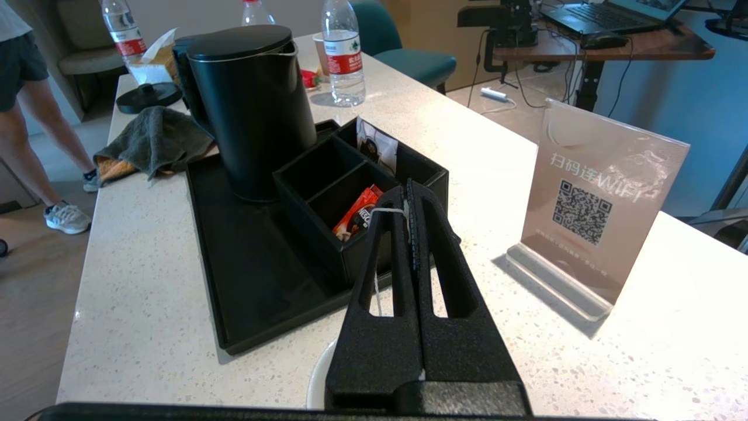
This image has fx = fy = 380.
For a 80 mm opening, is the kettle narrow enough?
no
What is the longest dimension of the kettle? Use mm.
211 mm
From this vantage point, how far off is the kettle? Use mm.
397 mm
